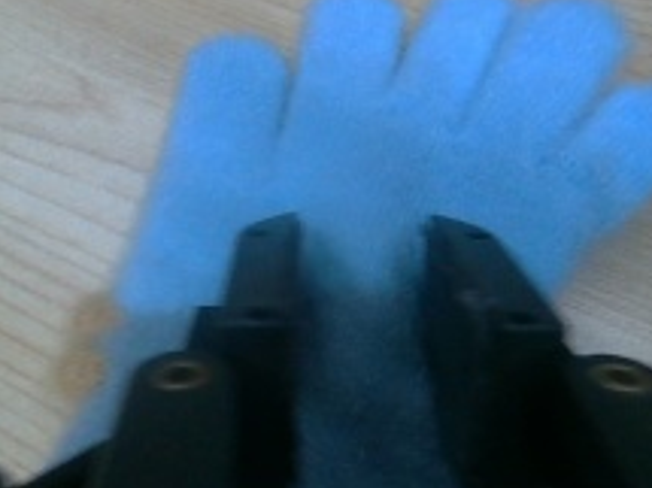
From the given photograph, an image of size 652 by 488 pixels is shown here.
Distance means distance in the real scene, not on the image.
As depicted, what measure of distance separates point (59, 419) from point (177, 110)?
5.5 cm

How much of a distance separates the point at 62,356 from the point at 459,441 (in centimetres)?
6.7

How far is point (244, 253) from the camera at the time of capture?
0.292 ft

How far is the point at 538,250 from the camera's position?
0.10 meters

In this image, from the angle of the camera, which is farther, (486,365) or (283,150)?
(283,150)

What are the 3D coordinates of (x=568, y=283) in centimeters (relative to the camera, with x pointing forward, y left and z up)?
(11.4, -4.1, -0.7)

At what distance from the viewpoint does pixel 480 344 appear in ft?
0.25

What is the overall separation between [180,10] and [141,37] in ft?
0.04

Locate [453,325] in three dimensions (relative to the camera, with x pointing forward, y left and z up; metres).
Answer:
(0.084, -0.016, -0.010)

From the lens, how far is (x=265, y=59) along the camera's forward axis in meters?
0.12

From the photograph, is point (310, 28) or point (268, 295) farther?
point (310, 28)

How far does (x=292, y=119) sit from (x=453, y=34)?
0.04 metres

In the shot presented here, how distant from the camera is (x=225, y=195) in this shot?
10.0 centimetres

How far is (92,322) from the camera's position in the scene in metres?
0.11

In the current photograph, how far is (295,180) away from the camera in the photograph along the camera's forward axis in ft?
0.34

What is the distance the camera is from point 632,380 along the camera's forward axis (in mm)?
72

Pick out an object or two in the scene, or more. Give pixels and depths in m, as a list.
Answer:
- fuzzy blue knit glove (413, 140): 0.112 m

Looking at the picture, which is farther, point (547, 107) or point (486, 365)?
point (547, 107)
